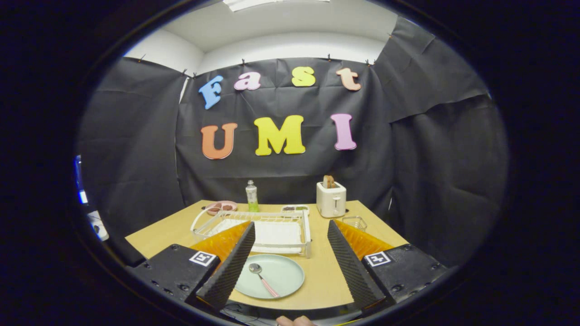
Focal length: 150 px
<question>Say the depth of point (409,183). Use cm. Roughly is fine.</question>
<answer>around 74 centimetres</answer>
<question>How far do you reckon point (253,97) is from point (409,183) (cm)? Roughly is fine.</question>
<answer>around 133 centimetres</answer>
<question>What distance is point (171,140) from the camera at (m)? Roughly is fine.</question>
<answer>around 0.86 metres</answer>
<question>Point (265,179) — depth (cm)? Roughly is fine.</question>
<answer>around 101 centimetres</answer>
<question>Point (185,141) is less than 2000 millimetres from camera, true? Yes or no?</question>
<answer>yes</answer>
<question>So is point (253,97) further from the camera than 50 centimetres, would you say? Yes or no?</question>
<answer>yes</answer>
